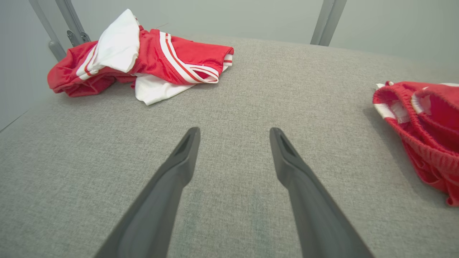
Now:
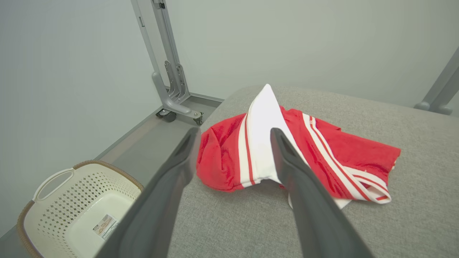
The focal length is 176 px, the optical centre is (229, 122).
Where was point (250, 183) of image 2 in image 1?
[86, 74]
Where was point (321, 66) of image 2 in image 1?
[224, 25]
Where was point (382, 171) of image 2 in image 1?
[217, 65]
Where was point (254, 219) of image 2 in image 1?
[101, 111]
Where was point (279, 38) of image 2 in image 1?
out of view
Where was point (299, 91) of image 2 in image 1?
[187, 34]
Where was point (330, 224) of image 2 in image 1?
on the gripper
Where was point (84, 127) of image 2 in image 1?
out of view
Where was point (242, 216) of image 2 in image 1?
[90, 111]
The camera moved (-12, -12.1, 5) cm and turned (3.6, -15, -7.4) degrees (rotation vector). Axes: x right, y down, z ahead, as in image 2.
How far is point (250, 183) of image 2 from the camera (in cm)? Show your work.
In image 1: (86, 74)
Lens distortion: small
Without the rotation = (86, 74) rotated by (-3.6, 15, 7.4) degrees = (157, 79)
Disparity in y = 79 - 183 = -104 px
Pixels from centre = 79 - 122 = -43 px
Depth = (focal length × move down - pixels from centre × move ahead) / disparity = (176 × (-12.1) - (-43) × 5) / (-104) = (-2129.6 - (-215)) / (-104) = -1914.6 / (-104) = 18.4 cm
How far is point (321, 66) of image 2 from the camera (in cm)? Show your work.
In image 1: (224, 25)
Lens distortion: small
Without the rotation = (224, 25) rotated by (-3.6, 15, 7.4) degrees = (282, 39)
Disparity in x = 282 - 321 = -39 px
Pixels from centre = 282 - 229 = 53 px
Depth = (focal length × move right - pixels from centre × move ahead) / disparity = (176 × (-12) - 53 × 5) / (-39) = (-2112 - 265) / (-39) = -2377 / (-39) = 60.9 cm
